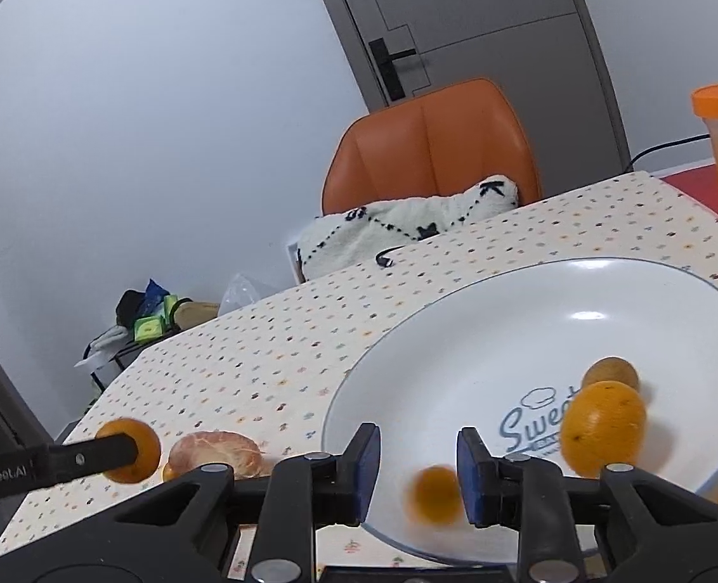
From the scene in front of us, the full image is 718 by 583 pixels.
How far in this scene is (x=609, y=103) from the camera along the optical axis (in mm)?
1490

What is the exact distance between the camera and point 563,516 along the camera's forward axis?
66 mm

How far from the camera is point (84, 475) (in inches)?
7.43

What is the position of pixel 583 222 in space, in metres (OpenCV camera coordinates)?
(0.212, -0.069, 0.413)

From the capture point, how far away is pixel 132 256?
1985 mm

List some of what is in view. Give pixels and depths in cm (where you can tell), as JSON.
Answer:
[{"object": "large orange", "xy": [148, 450], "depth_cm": 23.9}, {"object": "brown fruit", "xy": [611, 374]}, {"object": "white plate", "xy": [498, 348], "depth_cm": 27.3}]

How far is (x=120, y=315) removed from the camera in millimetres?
1954

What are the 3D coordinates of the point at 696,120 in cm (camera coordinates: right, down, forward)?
(88.6, -48.7, 97.7)

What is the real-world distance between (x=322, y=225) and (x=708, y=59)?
39.63 inches

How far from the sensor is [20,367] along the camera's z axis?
7.724 feet

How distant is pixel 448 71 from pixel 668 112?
774mm

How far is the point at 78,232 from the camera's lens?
1.962 metres

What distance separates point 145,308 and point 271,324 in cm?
164.9

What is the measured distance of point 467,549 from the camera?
0.133 m

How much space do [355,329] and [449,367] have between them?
149 millimetres

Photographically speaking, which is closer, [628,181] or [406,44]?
[628,181]

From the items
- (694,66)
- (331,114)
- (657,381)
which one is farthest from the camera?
(331,114)

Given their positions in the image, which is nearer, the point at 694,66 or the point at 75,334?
the point at 694,66
